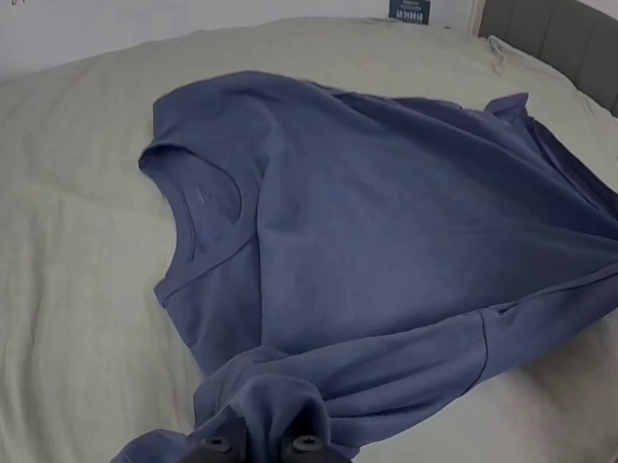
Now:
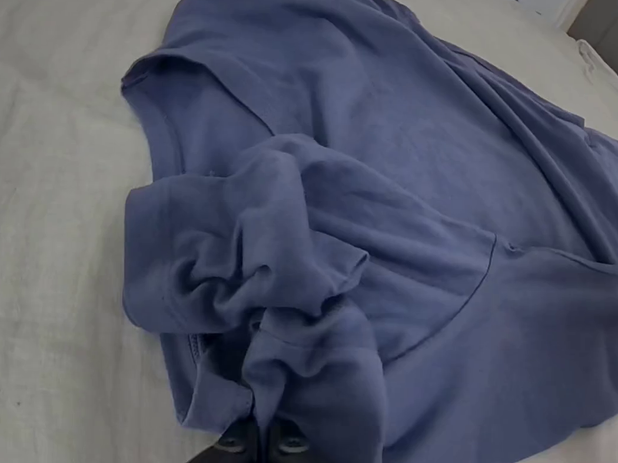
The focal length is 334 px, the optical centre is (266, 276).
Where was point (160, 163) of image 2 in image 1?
[173, 230]
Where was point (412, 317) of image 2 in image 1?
[338, 277]
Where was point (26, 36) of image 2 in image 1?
[48, 161]
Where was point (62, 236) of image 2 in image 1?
[123, 280]
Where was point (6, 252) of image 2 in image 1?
[87, 296]
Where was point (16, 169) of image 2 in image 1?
[79, 249]
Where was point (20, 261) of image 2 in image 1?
[98, 299]
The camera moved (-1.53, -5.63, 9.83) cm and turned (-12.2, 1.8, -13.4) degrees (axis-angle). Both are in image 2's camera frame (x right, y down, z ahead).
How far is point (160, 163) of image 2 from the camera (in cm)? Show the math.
Match in image 1: (173, 230)
Lens distortion: too large to triangulate
Estimated depth ≈ 15.9 cm
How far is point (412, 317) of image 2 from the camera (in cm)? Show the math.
Match in image 1: (338, 277)
Lens distortion: too large to triangulate
Estimated depth ≈ 13.8 cm
